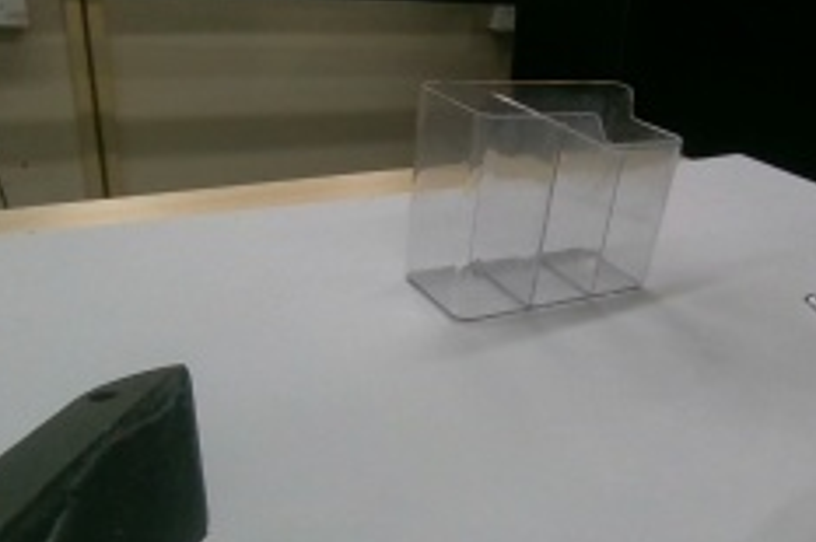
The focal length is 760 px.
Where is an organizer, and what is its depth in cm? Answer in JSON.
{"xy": [541, 166], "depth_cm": 34.3}
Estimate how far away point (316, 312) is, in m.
0.36
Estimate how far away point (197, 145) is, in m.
1.54
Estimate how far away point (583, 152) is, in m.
0.35
